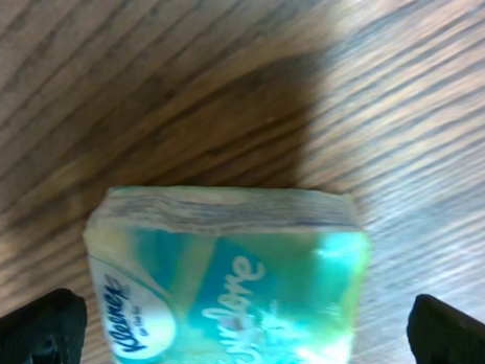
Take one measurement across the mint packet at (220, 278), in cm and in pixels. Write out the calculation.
Actual size ≈ 7.0 cm
Opposite edges: (92, 275), (360, 283)
Apparent size = √((360 - 92)² + (283 - 275)²) = 268 px
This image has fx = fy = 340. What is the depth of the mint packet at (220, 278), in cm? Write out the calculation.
Depth = focal length × actual size / apparent size = 340 × 7.0 / 268 = 8.9 cm
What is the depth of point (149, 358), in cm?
9.7
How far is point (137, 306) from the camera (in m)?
0.09
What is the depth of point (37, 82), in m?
0.10
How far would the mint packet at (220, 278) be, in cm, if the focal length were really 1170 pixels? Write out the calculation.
Depth = focal length × actual size / apparent size = 1170 × 7.0 / 268 = 30.6 cm
